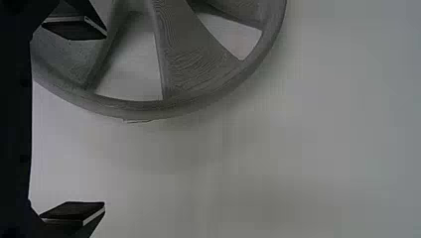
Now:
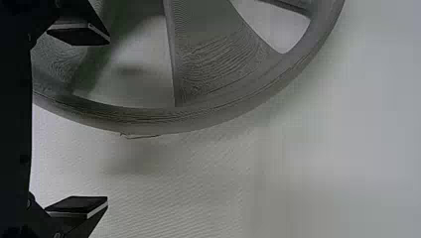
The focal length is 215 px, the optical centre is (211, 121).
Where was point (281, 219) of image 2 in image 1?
[242, 180]
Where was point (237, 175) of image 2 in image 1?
[210, 149]
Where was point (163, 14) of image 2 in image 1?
[152, 30]
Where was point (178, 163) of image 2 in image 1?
[166, 141]
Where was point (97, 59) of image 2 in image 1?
[102, 64]
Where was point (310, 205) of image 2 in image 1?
[263, 170]
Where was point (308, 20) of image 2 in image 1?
[260, 33]
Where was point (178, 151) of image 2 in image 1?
[165, 132]
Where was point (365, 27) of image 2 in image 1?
[306, 37]
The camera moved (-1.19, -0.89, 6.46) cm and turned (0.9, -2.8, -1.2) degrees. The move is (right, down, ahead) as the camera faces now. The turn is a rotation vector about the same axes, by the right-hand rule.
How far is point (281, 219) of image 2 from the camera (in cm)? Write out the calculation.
In image 1: (242, 180)
Lens distortion: small
Without the rotation = (242, 180) rotated by (-0.9, 2.8, 1.2) degrees = (252, 185)
Disparity in y = 185 - 219 = -34 px
Pixels from centre = 185 - 121 = 64 px
Depth = (focal length * move down - pixels from centre * move ahead) / disparity = (215 * (-0.89) - 64 * 6.46) / (-34) = (-191.35 - 413.44) / (-34) = -604.79 / (-34) = 17.8 cm
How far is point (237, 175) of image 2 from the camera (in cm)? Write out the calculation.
In image 1: (210, 149)
Lens distortion: small
Without the rotation = (210, 149) rotated by (-0.9, 2.8, 1.2) degrees = (220, 153)
Disparity in y = 153 - 175 = -22 px
Pixels from centre = 153 - 121 = 32 px
Depth = (focal length * move down - pixels from centre * move ahead) / disparity = (215 * (-0.89) - 32 * 6.46) / (-22) = (-191.35 - 206.72) / (-22) = -398.07 / (-22) = 18.1 cm
